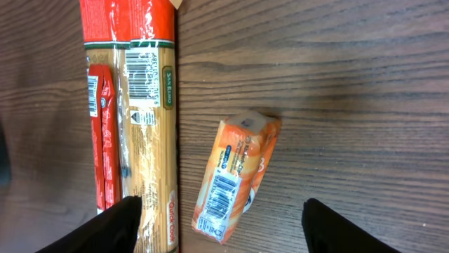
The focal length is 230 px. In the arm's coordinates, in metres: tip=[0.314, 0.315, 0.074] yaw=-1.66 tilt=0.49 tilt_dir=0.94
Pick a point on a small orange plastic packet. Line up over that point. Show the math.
Small orange plastic packet: at (248, 131)
Where the gripper would land: (247, 180)
Gap right in the picture ≈ 0.000 m
Gap up in the picture ≈ 0.027 m
Picture right, in the arm's axes = (cos(yaw), sin(yaw)) = (cos(-1.66), sin(-1.66)) = (-0.089, -0.996)
Picture up, in the arm's axes = (-sin(yaw), cos(yaw)) = (0.996, -0.089)
Move = gap right · picture right + gap up · picture up = 0.000 · (-0.089, -0.996) + 0.027 · (0.996, -0.089) = (0.027, -0.002) m
Goal = tip + move = (0.314, 0.315) + (0.027, -0.002) = (0.341, 0.313) m
Distance to move = √(0.027² + (-0.002)²) = 0.027 m
Lined up already (within 0.02 m)? 0.027 ≥ 0.02, so no
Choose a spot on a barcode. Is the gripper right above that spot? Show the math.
Barcode: at (92, 78)
Where the gripper would land: (247, 180)
Gap right in the picture ≈ -0.135 m
Gap up in the picture ≈ 0.054 m
Picture right, in the arm's axes = (cos(yaw), sin(yaw)) = (cos(-1.66), sin(-1.66)) = (-0.089, -0.996)
Picture up, in the arm's axes = (-sin(yaw), cos(yaw)) = (0.996, -0.089)
Move = gap right · picture right + gap up · picture up = -0.135 · (-0.089, -0.996) + 0.054 · (0.996, -0.089) = (0.066, 0.130) m
Goal = tip + move = (0.314, 0.315) + (0.066, 0.130) = (0.380, 0.445) m
Distance to move = √(0.066² + 0.130²) = 0.146 m
Lined up (within 0.02 m)? 0.146 ≥ 0.02, so no
